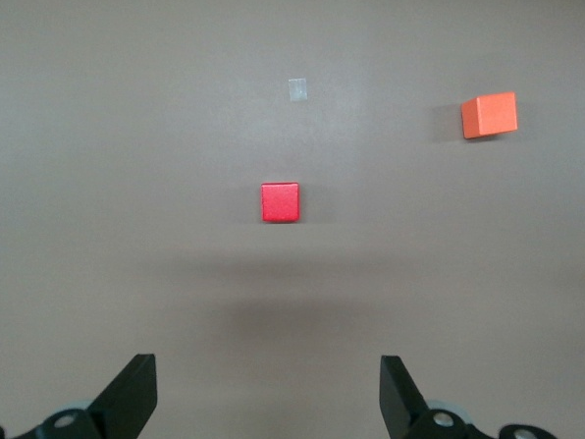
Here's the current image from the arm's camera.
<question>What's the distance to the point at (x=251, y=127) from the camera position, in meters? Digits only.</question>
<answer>0.532</answer>
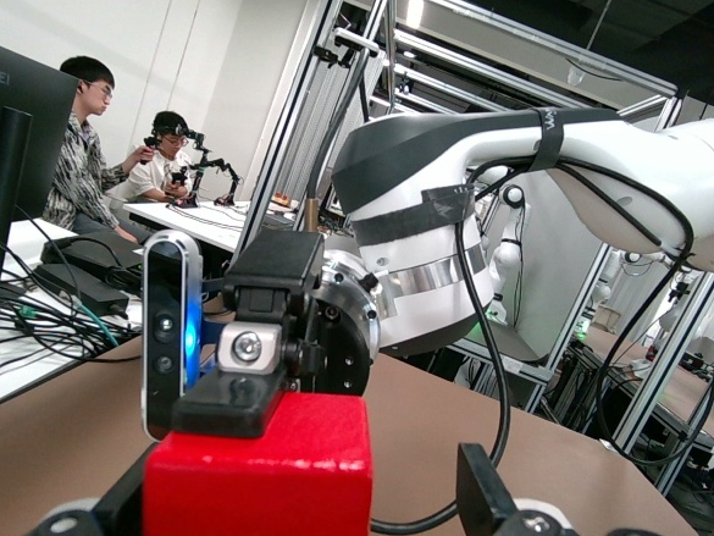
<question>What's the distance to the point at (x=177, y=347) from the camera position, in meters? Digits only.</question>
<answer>0.183</answer>
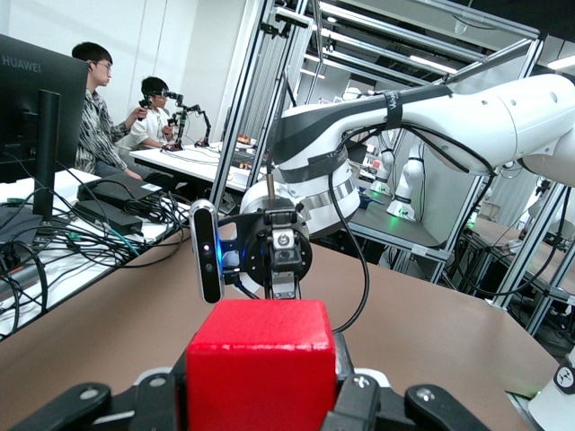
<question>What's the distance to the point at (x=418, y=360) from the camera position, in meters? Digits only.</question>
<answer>0.818</answer>
